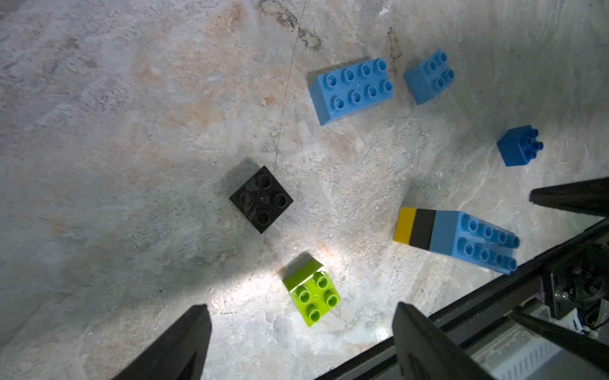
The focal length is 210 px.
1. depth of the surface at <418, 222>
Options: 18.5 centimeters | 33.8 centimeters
18.5 centimeters
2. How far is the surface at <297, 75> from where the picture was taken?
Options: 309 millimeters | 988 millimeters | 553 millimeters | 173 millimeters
173 millimeters
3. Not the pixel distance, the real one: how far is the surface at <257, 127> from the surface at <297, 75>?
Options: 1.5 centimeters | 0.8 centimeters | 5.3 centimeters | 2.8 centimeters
5.3 centimeters
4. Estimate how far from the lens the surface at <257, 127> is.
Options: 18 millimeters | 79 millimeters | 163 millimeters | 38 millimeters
163 millimeters
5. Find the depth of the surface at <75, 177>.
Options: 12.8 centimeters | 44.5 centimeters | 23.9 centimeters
12.8 centimeters
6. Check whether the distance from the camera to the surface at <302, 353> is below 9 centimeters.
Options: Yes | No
No
